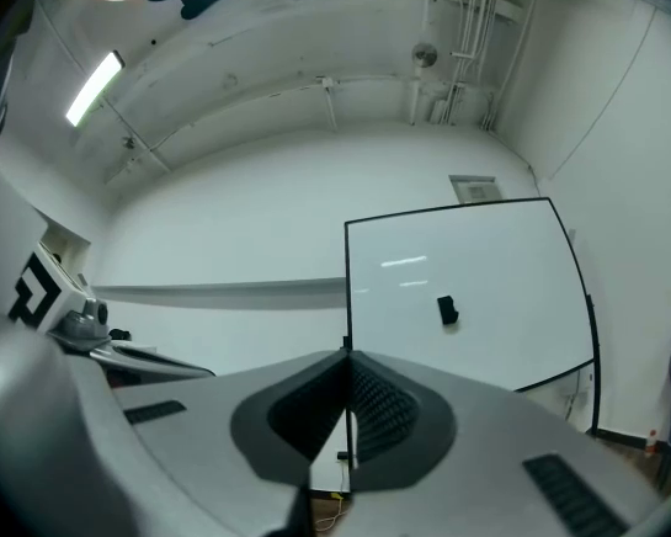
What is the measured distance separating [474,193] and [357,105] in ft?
4.55

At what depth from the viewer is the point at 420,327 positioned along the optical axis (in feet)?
2.29

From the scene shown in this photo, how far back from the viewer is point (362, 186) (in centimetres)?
128.2

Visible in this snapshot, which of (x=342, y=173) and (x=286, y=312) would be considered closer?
(x=286, y=312)

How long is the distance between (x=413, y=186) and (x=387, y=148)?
0.50m

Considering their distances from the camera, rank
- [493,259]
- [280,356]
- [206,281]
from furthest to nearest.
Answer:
[206,281]
[280,356]
[493,259]

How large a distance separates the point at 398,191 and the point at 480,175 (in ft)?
2.61

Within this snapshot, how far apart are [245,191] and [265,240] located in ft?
1.95

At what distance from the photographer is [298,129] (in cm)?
167.4

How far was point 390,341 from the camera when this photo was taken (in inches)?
28.21

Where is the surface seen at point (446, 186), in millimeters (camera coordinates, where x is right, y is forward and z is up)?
(835, 1187, 617)

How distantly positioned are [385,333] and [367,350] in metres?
0.10

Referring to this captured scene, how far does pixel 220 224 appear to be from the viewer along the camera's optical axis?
136.8cm

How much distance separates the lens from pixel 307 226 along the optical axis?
122.4cm

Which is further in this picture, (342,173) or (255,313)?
(342,173)

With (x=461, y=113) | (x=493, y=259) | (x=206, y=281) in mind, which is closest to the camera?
(x=493, y=259)

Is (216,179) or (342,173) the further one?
(216,179)

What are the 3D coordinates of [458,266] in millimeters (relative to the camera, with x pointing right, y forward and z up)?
(537, 715, 2)

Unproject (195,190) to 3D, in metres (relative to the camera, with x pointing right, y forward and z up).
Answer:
(-1.488, 1.624, 0.790)

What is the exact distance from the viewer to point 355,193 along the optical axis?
4.152 ft

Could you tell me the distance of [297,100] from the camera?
1.37 meters

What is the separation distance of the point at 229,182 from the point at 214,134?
77.2cm

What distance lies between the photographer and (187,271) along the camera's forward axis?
4.179 ft
